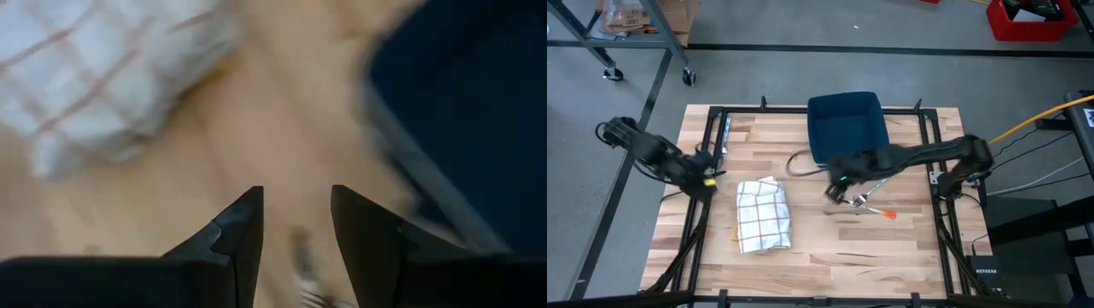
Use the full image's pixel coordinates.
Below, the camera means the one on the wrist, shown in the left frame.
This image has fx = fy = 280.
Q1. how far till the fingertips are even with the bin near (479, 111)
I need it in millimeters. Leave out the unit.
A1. 187

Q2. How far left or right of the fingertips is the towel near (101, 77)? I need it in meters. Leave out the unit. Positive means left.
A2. +0.168

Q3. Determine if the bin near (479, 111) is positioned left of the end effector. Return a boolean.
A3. false

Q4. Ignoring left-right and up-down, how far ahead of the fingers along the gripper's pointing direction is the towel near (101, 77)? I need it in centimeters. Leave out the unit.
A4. 16.8

